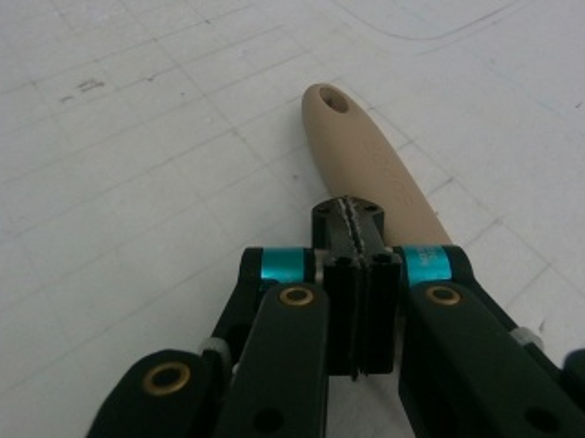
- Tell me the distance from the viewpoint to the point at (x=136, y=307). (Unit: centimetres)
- 10.2 cm
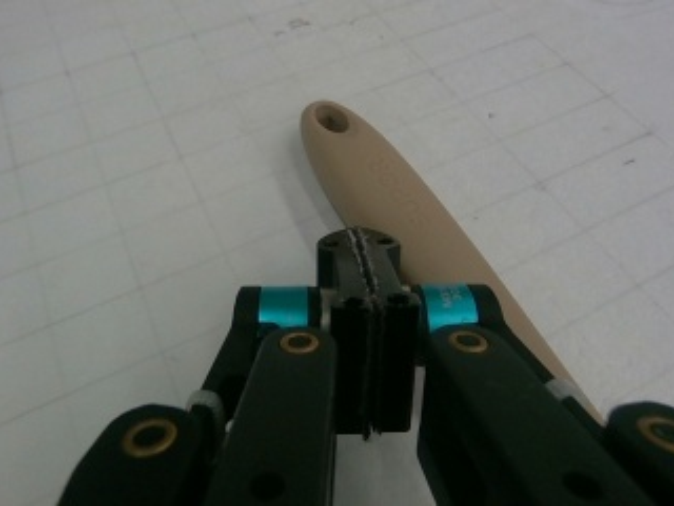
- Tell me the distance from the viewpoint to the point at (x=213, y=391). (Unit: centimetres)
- 6.7 cm
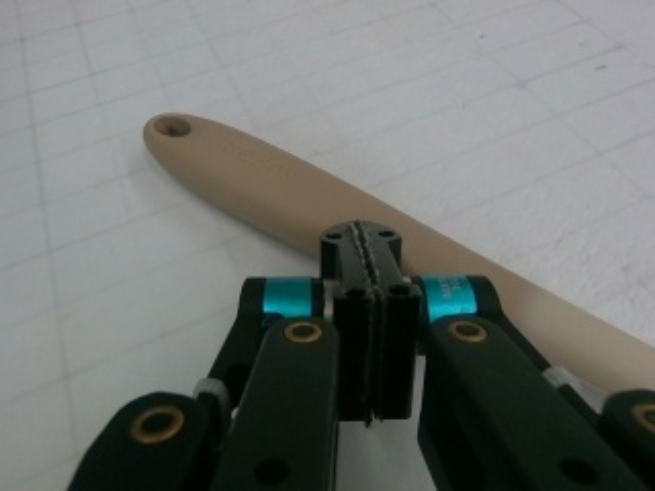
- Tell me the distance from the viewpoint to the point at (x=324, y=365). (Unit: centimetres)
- 6.1 cm
